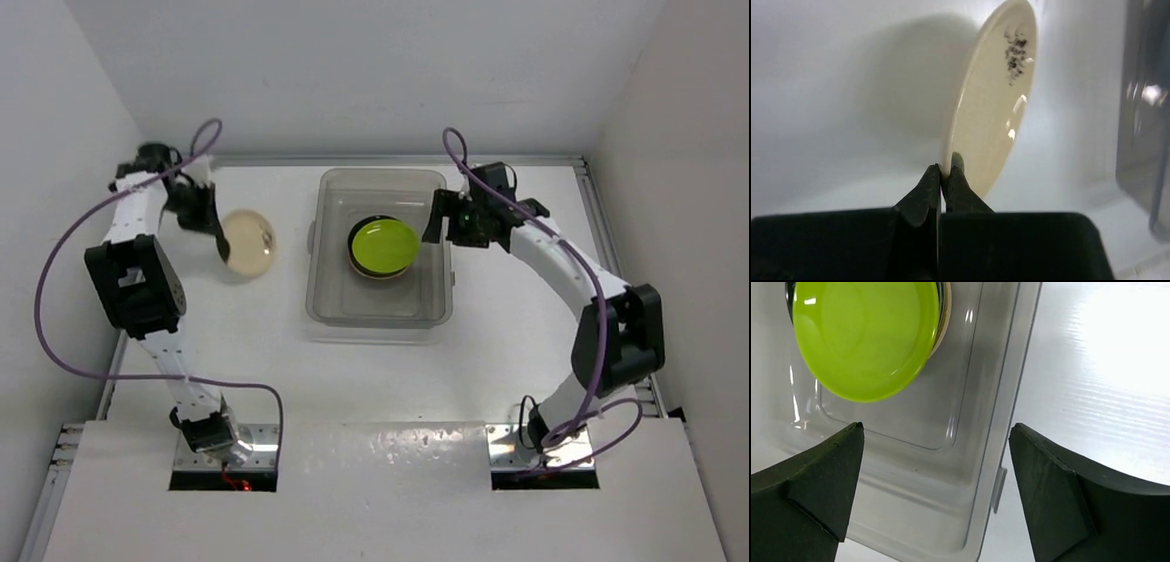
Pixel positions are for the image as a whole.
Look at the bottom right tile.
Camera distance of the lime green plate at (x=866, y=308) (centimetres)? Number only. 25.2
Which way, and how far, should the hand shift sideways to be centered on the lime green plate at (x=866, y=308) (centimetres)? 6.0 to the left
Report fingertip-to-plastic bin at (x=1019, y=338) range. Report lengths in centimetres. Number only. 16.1
